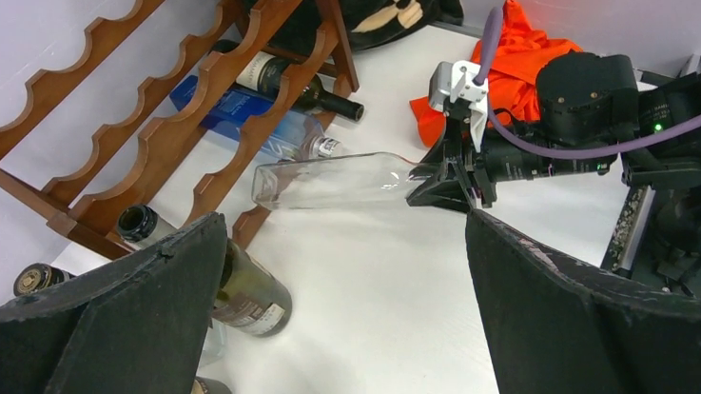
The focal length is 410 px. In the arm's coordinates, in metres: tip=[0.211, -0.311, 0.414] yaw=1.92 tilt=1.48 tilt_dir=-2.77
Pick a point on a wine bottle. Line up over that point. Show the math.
Wine bottle: pixel (252, 301)
Spot straight below the gripper: (418, 372)
Offset right in the picture ≈ -0.160 m
Offset up in the picture ≈ 0.058 m
Picture right, in the arm's axes = (cos(yaw), sin(yaw)) = (cos(1.92), sin(1.92)) = (-0.342, 0.940)
Picture up, in the arm's axes = (-sin(yaw), cos(yaw)) = (-0.940, -0.342)
Move = offset right * picture right + offset up * picture up = -0.160 * (-0.342, 0.940) + 0.058 * (-0.940, -0.342) = (0.000, -0.170) m
Target = tip + move = (0.211, -0.311) + (0.000, -0.170) = (0.211, -0.481) m
Distance to move = sqrt(0.000^2 + (-0.170)^2) = 0.170 m
Lined up before the move (within 0.02 m)? 0.170 >= 0.02, so no
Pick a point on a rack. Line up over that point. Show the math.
Rack: pixel (84, 220)
Spot straight below the gripper: (418, 372)
Offset right in the picture ≈ -0.269 m
Offset up in the picture ≈ 0.098 m
Picture right, in the arm's axes = (cos(yaw), sin(yaw)) = (cos(1.92), sin(1.92)) = (-0.342, 0.940)
Picture up, in the arm's axes = (-sin(yaw), cos(yaw)) = (-0.940, -0.342)
Move = offset right * picture right + offset up * picture up = -0.269 * (-0.342, 0.940) + 0.098 * (-0.940, -0.342) = (0.000, -0.286) m
Target = tip + move = (0.211, -0.311) + (0.000, -0.286) = (0.211, -0.597) m
Distance to move = sqrt(0.000^2 + (-0.286)^2) = 0.286 m
Lined up before the move (within 0.02 m)? 0.286 >= 0.02, so no
